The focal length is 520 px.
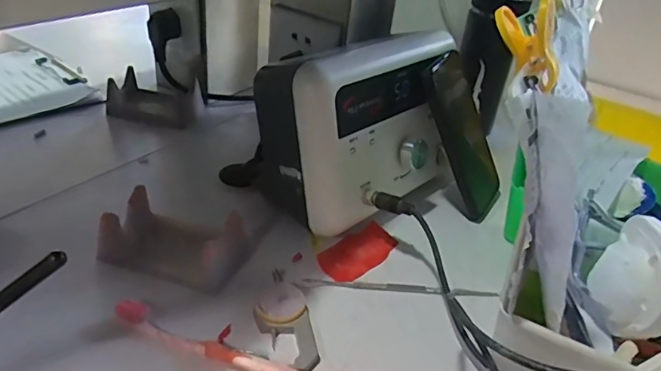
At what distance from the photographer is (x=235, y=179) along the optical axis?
0.517 m

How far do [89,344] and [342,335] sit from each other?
0.174 meters

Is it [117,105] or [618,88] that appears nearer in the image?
[117,105]

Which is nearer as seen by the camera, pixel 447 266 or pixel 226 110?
pixel 447 266

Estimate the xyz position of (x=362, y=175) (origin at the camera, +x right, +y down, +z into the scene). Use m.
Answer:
(0.028, -0.009, 0.458)

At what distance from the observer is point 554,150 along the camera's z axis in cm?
28.6

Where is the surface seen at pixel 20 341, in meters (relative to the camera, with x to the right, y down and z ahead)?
(-0.208, 0.105, 0.346)

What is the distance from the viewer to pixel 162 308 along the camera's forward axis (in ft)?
1.233

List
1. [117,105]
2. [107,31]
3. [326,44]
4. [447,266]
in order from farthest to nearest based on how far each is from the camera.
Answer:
[107,31]
[117,105]
[326,44]
[447,266]

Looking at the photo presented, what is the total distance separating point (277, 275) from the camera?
0.418 metres

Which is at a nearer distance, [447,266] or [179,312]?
[179,312]

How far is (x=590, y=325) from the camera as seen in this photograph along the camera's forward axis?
0.371 meters

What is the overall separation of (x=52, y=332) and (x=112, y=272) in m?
0.060

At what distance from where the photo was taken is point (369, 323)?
39.2 centimetres

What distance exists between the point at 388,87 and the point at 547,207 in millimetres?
203

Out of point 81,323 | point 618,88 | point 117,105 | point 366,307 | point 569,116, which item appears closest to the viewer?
point 569,116

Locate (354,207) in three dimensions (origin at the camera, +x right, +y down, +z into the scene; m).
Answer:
(0.021, 0.020, 0.454)

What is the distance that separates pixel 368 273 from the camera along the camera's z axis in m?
0.434

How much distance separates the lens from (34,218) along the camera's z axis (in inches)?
17.77

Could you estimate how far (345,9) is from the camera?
504 millimetres

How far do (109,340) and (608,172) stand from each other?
18.50 inches

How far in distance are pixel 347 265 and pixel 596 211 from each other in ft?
0.662

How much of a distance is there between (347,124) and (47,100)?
0.416 metres
